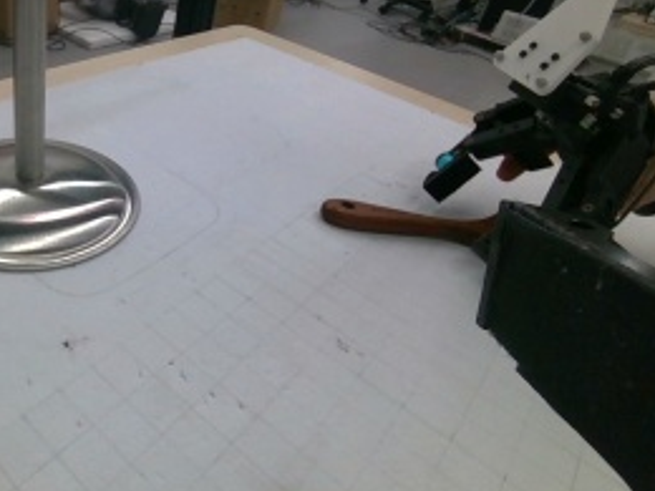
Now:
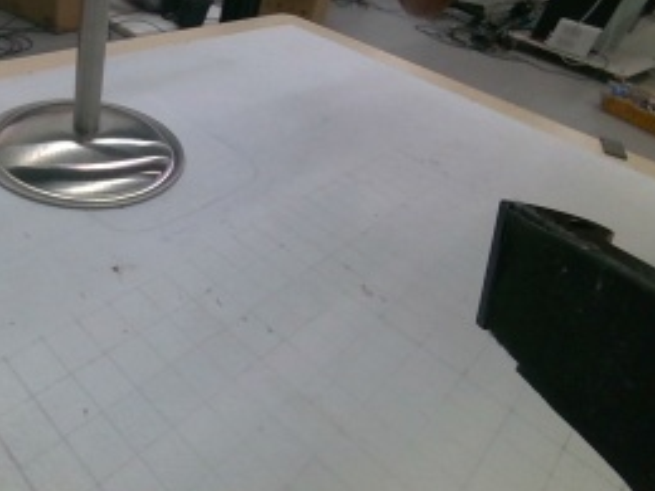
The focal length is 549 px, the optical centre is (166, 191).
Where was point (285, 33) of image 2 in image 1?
[241, 48]
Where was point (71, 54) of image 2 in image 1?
[11, 88]
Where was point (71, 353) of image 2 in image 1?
[17, 460]
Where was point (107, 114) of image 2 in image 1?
[52, 155]
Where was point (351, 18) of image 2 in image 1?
[305, 18]
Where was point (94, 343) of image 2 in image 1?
[43, 444]
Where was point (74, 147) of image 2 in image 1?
[17, 196]
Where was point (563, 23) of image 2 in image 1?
[506, 15]
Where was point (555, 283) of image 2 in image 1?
on the gripper
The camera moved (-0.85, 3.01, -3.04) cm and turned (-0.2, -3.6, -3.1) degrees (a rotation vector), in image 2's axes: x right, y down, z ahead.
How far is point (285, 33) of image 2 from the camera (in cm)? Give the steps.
Same point in image 1: (241, 48)
Lens distortion: small
With the camera's turn undone = (241, 48) rotated by (0.2, 3.6, 3.1) degrees = (284, 50)
Disparity in y = 50 - 33 = 17 px
Pixels from centre = 50 - 191 = -141 px
Depth = (focal length × move down - pixels from centre × move ahead) / disparity = (549 × 3.01 - (-141) × (-3.04)) / 17 = (1652.49 - 428.64) / 17 = 1223.85 / 17 = 72.0 cm
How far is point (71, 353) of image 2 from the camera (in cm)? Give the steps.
Same point in image 1: (17, 460)
Lens distortion: small
With the camera's turn undone = (17, 460) rotated by (0.2, 3.6, 3.1) degrees = (40, 446)
Disparity in y = 446 - 353 = 93 px
Pixels from centre = 446 - 191 = 255 px
Depth = (focal length × move down - pixels from centre × move ahead) / disparity = (549 × 3.01 - 255 × (-3.04)) / 93 = (1652.49 - (-775.2)) / 93 = 2427.69 / 93 = 26.1 cm
